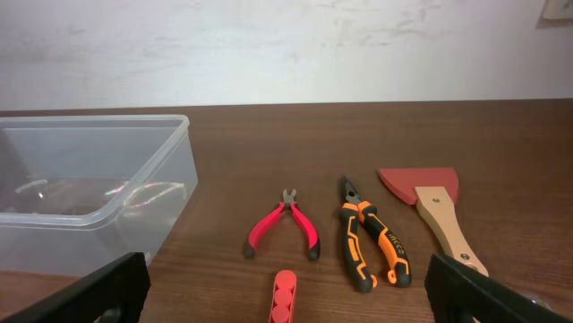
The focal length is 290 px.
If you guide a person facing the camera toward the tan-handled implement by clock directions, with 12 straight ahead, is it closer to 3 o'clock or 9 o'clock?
9 o'clock
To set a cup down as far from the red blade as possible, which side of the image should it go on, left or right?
Left
